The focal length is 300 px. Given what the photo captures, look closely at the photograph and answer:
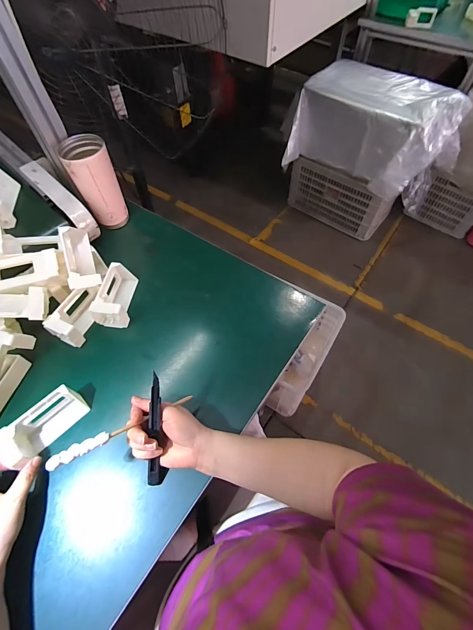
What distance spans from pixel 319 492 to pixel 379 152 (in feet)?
4.538

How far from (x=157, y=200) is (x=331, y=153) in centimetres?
99.5

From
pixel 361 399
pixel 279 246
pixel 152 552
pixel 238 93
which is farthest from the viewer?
pixel 238 93

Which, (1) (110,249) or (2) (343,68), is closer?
(1) (110,249)

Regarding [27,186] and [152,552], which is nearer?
[152,552]

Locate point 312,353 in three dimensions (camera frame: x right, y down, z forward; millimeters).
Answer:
(301, 152, 1196)

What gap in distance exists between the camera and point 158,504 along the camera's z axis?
0.397m

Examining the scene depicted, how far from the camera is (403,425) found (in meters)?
1.199

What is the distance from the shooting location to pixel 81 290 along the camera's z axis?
0.534 meters

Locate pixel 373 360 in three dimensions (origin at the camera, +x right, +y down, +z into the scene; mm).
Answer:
(580, 192, 1283)

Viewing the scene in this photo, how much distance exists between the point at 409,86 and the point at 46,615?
187.3 centimetres

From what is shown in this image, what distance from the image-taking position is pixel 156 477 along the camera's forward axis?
0.402 metres

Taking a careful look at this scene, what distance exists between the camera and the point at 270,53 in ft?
3.183

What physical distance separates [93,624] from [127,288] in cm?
46.8

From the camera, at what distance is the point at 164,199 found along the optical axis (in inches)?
72.50

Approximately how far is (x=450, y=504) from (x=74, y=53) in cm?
87.9

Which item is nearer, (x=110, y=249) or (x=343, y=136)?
(x=110, y=249)

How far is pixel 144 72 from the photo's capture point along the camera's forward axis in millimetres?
1300

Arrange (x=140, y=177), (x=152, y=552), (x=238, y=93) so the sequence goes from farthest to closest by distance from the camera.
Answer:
(x=238, y=93)
(x=140, y=177)
(x=152, y=552)

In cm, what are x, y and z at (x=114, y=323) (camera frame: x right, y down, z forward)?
(-21.9, 1.6, 54.4)

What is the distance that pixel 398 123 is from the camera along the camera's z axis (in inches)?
45.34

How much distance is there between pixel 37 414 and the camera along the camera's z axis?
0.425 meters

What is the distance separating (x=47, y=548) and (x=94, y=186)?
0.567m
